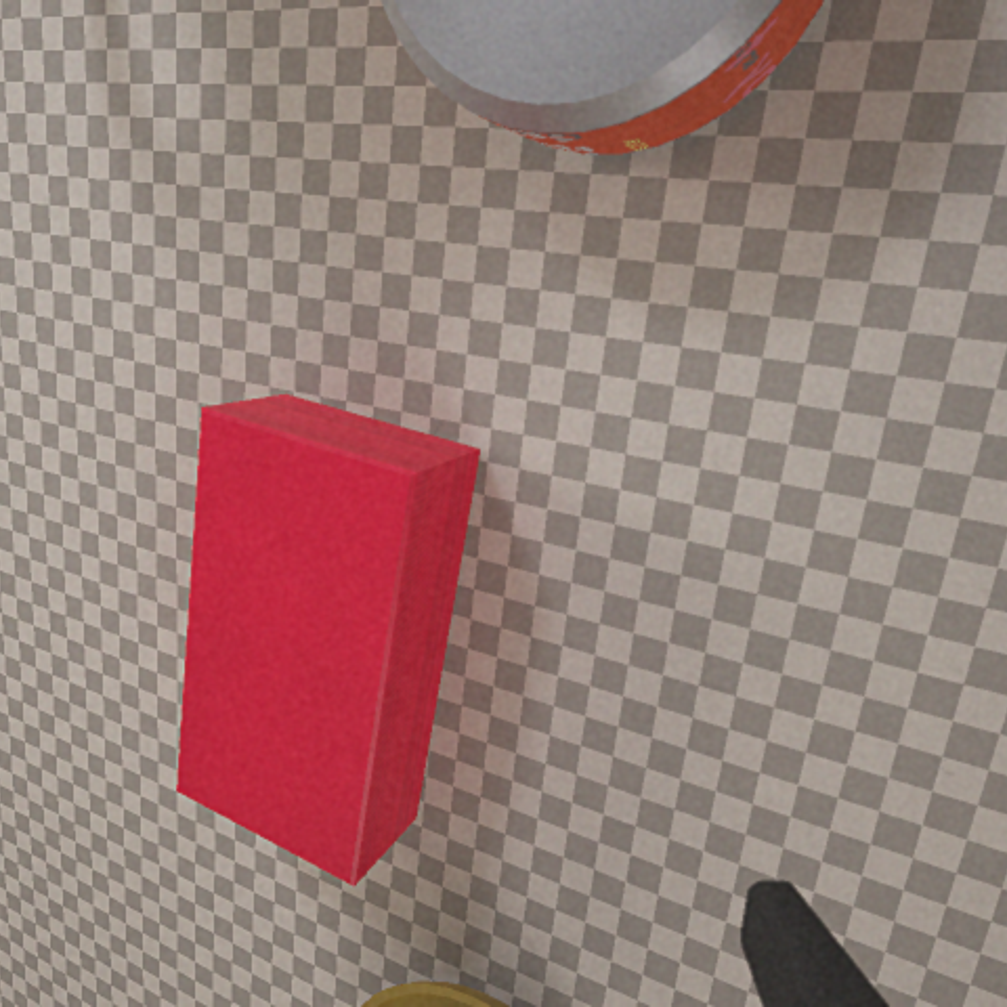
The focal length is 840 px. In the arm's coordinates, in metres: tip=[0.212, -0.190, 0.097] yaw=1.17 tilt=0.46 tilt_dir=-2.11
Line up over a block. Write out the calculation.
Block: pixel (317, 622)
Going straight down, the gripper lands at: (604, 628)
Offset right in the picture ≈ -0.059 m
Offset up in the picture ≈ 0.001 m
Picture right, in the arm's axes = (cos(yaw), sin(yaw)) = (cos(1.17), sin(1.17)) = (0.390, 0.921)
Picture up, in the arm's axes = (-sin(yaw), cos(yaw)) = (-0.921, 0.390)
Move = offset right × picture right + offset up × picture up = -0.059 × (0.390, 0.921) + 0.001 × (-0.921, 0.390) = (-0.024, -0.054) m
New position = tip + move = (0.212, -0.190) + (-0.024, -0.054) = (0.188, -0.244) m
Length of the move = √((-0.024)² + (-0.054)²) = 0.059 m
Lined up already (within 0.02 m)? 0.059 ≥ 0.02, so no
